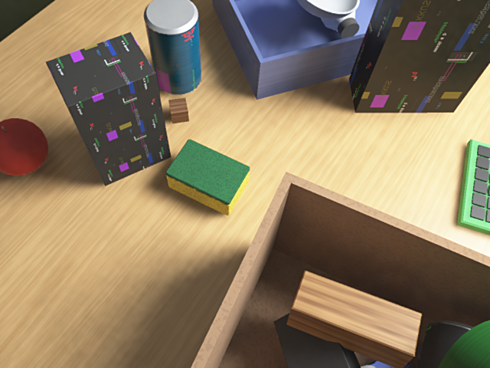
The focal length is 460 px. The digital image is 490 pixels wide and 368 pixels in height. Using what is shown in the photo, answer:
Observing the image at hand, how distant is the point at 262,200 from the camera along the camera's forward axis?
582 mm

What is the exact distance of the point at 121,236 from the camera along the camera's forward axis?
1.809 ft

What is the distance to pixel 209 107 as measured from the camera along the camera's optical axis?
64.6cm

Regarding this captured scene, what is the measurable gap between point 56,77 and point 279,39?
369 millimetres

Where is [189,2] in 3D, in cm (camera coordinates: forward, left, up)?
(56.9, 6.9, 22.4)

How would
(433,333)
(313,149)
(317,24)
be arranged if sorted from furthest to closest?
1. (317,24)
2. (313,149)
3. (433,333)

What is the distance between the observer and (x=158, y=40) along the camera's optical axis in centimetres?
56.1

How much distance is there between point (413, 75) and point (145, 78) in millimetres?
338

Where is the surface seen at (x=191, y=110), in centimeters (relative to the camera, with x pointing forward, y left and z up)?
(64.3, 7.4, 10.3)

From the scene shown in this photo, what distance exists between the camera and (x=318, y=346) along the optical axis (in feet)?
1.40

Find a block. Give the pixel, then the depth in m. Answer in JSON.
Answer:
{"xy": [355, 320], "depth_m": 0.398}

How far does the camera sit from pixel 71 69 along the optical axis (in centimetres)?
45.9

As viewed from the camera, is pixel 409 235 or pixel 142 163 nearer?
pixel 409 235

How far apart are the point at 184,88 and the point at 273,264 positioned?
273mm

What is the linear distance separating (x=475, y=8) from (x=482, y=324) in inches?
13.14

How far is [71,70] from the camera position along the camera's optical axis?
45.8cm

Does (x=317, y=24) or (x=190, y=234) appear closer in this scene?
(x=190, y=234)

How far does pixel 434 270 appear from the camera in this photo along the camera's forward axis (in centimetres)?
42.0
